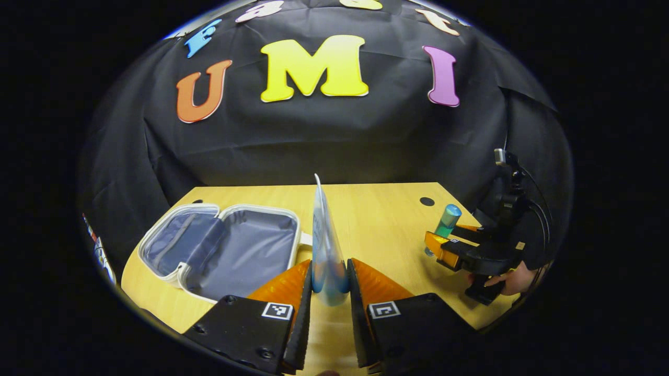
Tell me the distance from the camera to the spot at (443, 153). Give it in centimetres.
Looks like 55.2 cm.
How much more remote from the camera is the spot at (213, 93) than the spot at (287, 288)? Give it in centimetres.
Close to 29.5 cm.
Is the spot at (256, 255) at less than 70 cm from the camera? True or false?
true
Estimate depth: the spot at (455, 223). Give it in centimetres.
Estimated at 24.6 cm.
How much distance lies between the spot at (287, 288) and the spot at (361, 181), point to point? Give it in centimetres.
Best guess: 55.8 cm.
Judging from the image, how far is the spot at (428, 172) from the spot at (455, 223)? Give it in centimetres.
~41.8 cm
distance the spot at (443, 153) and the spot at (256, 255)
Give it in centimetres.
Close to 73.8 cm.
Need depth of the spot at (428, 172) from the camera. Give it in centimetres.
Close to 60.1 cm.
